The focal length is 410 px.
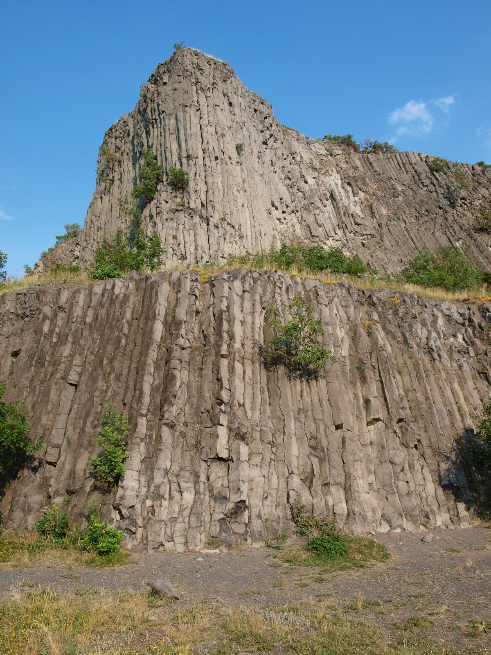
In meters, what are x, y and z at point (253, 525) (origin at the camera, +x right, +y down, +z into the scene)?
(0.23, 5.63, 11.78)

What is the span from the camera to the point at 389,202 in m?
44.1

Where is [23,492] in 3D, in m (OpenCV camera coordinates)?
(-6.61, 4.90, 12.30)

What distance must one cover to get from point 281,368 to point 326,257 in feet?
55.1

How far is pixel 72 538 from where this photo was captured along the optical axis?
1109 cm

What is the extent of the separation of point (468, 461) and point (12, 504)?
15679 millimetres

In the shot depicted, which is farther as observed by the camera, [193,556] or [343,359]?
[343,359]

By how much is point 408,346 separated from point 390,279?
9.60 m

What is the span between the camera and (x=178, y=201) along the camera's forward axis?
25.9 m

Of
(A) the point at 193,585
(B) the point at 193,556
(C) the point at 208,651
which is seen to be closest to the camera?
(C) the point at 208,651

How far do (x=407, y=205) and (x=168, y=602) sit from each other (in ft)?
147

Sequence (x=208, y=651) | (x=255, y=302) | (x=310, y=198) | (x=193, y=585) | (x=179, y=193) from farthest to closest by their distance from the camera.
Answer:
(x=310, y=198), (x=179, y=193), (x=255, y=302), (x=193, y=585), (x=208, y=651)

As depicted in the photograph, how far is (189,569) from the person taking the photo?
966 centimetres

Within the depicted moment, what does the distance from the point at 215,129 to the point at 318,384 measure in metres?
21.2

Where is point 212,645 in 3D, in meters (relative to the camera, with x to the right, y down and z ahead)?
(-0.49, 4.81, 6.26)

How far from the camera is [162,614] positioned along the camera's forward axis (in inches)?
285

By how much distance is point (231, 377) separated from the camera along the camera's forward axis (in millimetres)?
13992

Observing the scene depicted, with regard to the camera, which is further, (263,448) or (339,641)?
(263,448)

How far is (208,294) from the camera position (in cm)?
1620

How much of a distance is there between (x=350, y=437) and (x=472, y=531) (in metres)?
4.68

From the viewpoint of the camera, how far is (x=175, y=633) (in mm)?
6449

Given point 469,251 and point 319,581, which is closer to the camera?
point 319,581

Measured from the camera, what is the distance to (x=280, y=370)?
15.0 m
